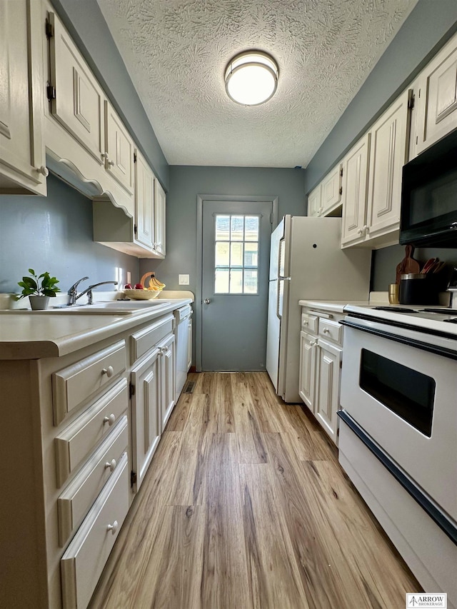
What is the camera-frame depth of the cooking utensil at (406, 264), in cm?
168.8
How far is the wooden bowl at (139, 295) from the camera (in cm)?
238.5
